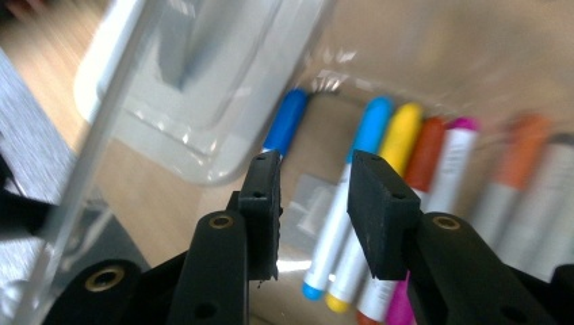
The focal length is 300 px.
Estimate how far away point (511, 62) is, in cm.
19.1
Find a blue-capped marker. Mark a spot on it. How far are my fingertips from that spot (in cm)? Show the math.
Where the fingertips would meet: pixel (309, 179), depth ≈ 11.2 cm
Blue-capped marker: pixel (294, 104), depth ≈ 20.3 cm
Ahead = object depth - fingertip depth = 20.3 - 11.2 = 9.1 cm
Right of the fingertips ≈ -0.3 cm
Down from the fingertips ≈ -4.6 cm
Straight-line distance = sqrt(ahead^2 + right^2 + down^2) = sqrt(9.1^2 + (-0.3)^2 + (-4.6)^2) = 10.2 cm
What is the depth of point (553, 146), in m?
0.171
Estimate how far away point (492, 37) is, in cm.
19.5
